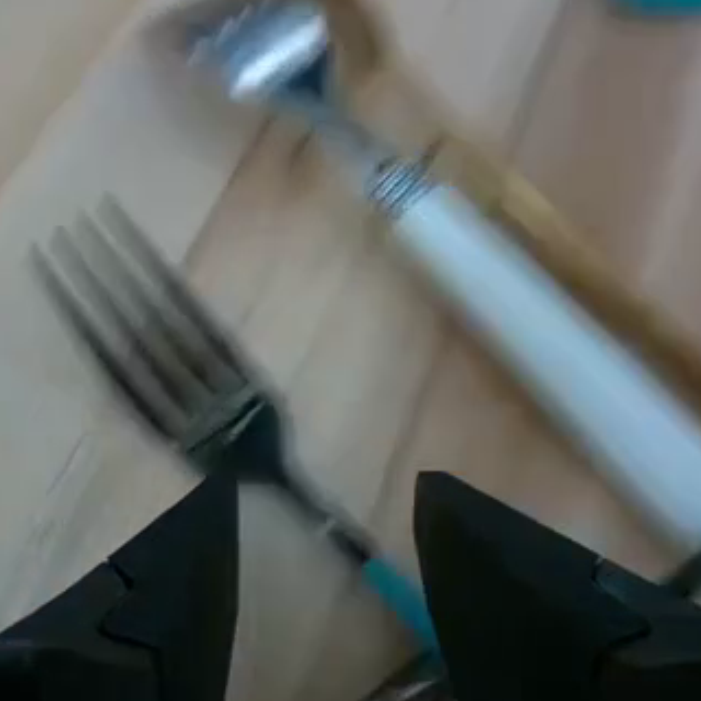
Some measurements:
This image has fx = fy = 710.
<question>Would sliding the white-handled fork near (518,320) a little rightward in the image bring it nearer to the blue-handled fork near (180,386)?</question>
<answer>No</answer>
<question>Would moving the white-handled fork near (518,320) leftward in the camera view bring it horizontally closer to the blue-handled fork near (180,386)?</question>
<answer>Yes</answer>
